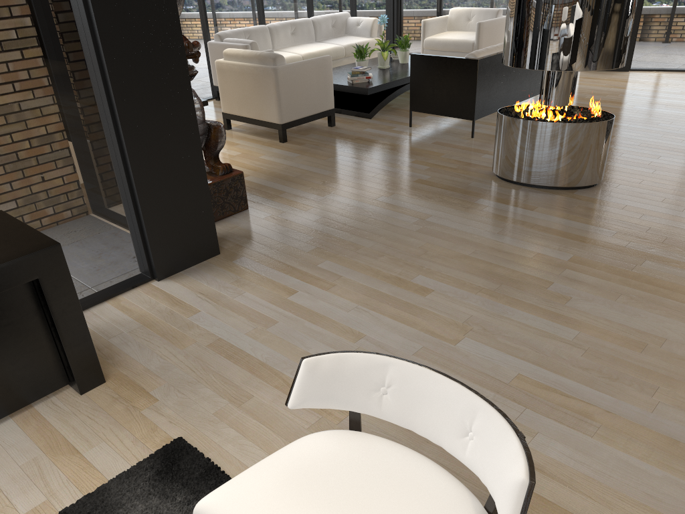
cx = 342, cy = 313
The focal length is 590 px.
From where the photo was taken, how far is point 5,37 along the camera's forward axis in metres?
2.76

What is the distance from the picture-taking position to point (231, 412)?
2627mm

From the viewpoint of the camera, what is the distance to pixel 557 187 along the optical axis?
4.72m

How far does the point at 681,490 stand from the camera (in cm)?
215

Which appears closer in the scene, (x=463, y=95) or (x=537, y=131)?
(x=537, y=131)

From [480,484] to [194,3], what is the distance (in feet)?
24.6

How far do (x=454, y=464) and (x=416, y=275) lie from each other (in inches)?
61.0

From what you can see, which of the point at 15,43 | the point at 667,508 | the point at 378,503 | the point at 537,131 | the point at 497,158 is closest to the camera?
the point at 378,503

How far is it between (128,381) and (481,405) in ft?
6.21

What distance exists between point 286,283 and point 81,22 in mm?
1730

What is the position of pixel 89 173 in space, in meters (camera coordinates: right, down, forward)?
(-1.40, -0.78, 3.26)

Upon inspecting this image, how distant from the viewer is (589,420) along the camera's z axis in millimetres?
2479

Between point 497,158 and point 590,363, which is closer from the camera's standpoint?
point 590,363

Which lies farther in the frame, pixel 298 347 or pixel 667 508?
pixel 298 347

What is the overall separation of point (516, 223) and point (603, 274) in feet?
2.84

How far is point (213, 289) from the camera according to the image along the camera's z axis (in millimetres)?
3591

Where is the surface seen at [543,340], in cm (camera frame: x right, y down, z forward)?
(101, 14, 298)

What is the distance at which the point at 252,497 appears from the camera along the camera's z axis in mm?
1642

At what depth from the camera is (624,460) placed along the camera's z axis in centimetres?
229

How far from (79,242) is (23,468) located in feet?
4.65

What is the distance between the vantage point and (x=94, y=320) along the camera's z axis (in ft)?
11.0

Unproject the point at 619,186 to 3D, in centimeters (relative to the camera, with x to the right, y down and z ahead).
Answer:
(222, -102, 472)

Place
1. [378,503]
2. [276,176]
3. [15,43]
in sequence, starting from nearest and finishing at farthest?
[378,503], [15,43], [276,176]
